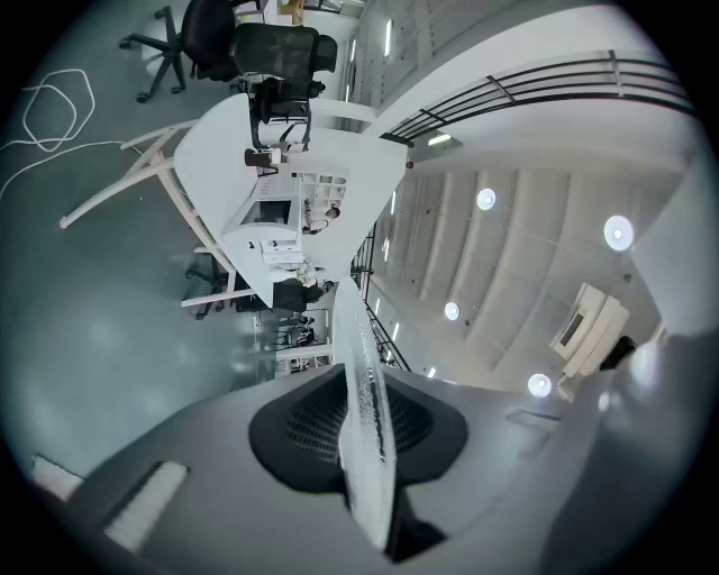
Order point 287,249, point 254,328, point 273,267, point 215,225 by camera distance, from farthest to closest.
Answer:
point 254,328 → point 273,267 → point 287,249 → point 215,225

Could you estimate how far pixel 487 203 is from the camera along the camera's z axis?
322.9 centimetres

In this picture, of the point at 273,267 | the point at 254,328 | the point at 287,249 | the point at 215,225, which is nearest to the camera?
the point at 215,225

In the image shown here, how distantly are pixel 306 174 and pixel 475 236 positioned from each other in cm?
434.6

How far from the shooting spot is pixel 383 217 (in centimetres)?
605.9

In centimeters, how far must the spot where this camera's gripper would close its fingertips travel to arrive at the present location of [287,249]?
102.8

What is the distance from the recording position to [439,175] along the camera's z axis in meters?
4.59

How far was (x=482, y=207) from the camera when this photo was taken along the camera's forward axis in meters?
3.36

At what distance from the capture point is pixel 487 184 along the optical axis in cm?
331.3

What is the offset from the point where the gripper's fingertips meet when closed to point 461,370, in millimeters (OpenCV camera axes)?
(2942, 2297, 3917)

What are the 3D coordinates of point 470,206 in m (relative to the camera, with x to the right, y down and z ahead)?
(3.137, -2.198, 3.892)

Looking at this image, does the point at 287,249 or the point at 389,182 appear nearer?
the point at 287,249

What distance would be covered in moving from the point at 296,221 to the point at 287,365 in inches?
211.50

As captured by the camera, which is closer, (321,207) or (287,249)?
(287,249)

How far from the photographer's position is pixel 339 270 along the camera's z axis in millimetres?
4972

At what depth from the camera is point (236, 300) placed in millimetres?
1322

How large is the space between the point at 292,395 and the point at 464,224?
5430mm

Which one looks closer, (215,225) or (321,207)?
(215,225)

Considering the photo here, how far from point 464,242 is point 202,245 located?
5.43 metres

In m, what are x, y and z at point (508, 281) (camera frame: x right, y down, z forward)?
(3.577, -0.113, 3.198)

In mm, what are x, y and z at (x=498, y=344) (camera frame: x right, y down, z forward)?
(3576, 1460, 3409)

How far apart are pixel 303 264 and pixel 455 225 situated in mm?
4932

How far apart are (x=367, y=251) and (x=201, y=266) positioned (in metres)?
5.63

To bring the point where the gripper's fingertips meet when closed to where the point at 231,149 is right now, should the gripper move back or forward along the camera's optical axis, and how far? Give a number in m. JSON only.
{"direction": "forward", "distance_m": 0.332}

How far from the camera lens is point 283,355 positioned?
4.67m

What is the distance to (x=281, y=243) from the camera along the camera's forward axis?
97.1cm

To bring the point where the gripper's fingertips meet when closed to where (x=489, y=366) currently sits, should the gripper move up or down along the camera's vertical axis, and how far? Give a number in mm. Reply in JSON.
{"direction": "down", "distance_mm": 2085}
